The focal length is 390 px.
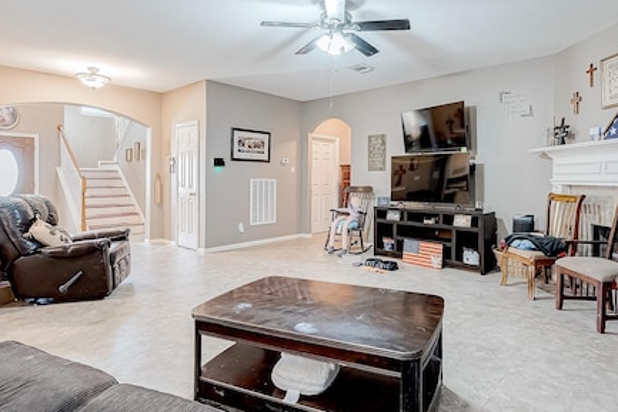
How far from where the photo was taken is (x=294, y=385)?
6.11ft

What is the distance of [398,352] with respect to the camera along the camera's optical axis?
5.04 ft

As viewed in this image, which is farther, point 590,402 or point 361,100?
point 361,100

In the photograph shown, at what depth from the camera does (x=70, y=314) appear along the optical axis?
3.59 meters

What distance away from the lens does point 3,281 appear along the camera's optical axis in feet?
13.7

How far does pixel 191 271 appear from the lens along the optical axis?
16.4ft

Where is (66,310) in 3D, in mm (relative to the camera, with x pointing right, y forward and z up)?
(-2094, 3710, -890)

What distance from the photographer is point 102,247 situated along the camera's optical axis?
3.90 metres

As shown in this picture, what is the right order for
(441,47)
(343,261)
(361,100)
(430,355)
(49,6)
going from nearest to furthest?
(430,355) < (49,6) < (441,47) < (343,261) < (361,100)

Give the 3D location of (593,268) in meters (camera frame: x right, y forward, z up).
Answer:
(2.25, 2.87, -0.49)

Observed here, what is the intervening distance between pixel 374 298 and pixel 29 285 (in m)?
3.30

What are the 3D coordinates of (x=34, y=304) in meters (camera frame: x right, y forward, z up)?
(-2.47, 3.90, -0.88)

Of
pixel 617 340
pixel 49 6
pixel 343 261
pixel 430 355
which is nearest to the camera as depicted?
pixel 430 355

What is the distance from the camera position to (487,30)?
3581 mm

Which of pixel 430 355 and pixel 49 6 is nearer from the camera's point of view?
pixel 430 355

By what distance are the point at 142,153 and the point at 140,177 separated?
0.54 metres

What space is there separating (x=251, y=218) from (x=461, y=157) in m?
3.62

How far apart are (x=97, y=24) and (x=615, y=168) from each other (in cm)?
509

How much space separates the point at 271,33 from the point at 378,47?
1221 millimetres

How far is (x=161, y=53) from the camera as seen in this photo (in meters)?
4.64

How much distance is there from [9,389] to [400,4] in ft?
11.1

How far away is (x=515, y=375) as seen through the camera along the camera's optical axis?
2.25m
